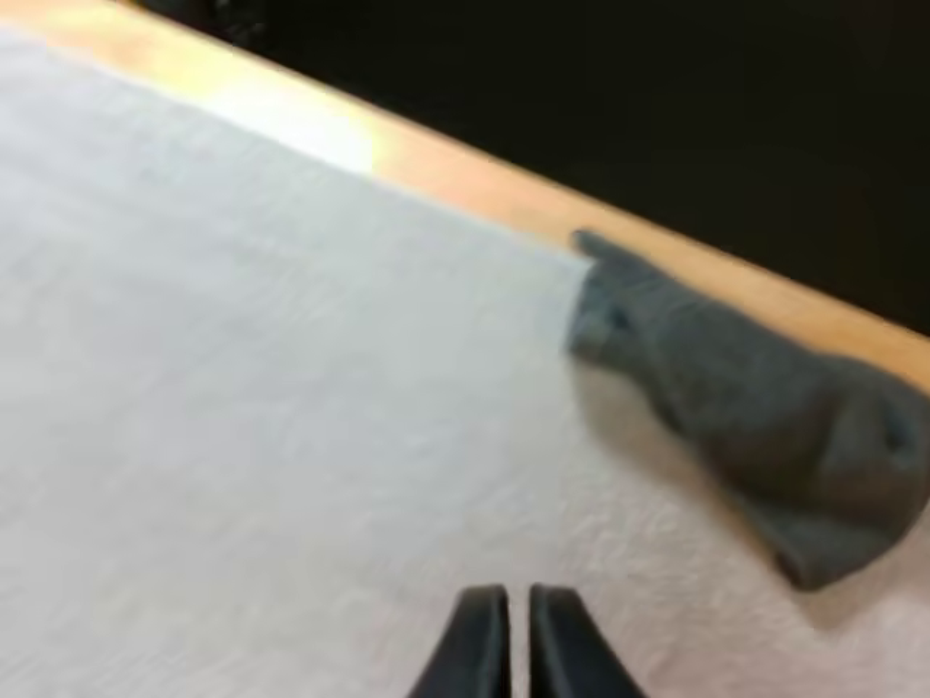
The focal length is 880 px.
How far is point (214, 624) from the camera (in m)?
0.451
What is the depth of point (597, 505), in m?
0.504
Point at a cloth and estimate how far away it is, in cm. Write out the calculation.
Location: (815, 439)
Edge pixels: (639, 257), (902, 536)
Size in pixels = √((902 - 639)² + (536 - 257)²) = 383 px
Actual size ≈ 21.9 cm
Distance = focal length × actual size / size in pixels = 880 × 21.9 / 383 = 50.3 cm
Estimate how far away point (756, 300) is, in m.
0.568
